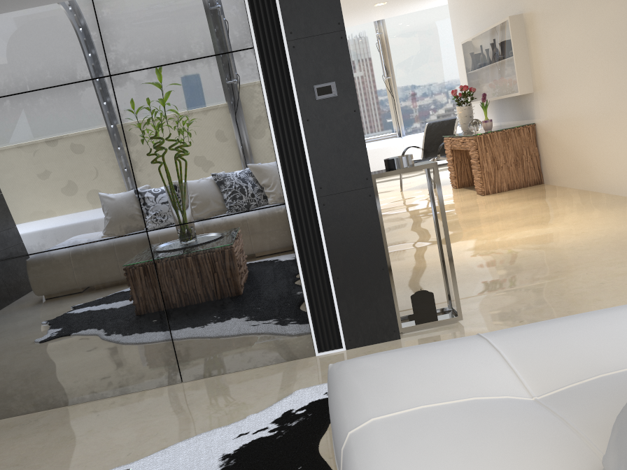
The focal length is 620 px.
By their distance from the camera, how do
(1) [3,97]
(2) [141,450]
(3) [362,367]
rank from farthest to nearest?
(1) [3,97], (2) [141,450], (3) [362,367]

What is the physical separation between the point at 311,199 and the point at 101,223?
3.46 feet

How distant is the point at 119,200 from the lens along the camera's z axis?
10.1ft

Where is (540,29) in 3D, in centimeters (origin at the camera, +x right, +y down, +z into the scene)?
(252, -228, 691)

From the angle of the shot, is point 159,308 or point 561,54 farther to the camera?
point 561,54

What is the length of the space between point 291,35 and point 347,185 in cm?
78

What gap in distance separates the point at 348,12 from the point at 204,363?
790 cm

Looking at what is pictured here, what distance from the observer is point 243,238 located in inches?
123

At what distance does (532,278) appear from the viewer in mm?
3885

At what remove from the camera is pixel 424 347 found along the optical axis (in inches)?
68.5

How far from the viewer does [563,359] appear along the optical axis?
152cm

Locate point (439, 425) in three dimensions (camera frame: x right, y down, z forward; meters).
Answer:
(0.26, 0.40, 1.30)

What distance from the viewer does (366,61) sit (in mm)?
12565

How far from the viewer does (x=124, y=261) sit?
3113 mm

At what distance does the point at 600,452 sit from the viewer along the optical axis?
1.13 metres

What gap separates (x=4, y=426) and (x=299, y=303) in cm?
160

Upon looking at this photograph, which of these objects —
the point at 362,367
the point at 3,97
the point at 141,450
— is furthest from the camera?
the point at 3,97

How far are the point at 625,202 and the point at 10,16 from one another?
16.7ft

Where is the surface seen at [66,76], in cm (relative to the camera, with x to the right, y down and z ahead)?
(-119, -76, 297)

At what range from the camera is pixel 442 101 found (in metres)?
12.8

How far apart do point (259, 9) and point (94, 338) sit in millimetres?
1844

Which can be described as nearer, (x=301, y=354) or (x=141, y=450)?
(x=141, y=450)

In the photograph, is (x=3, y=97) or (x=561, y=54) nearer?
(x=3, y=97)
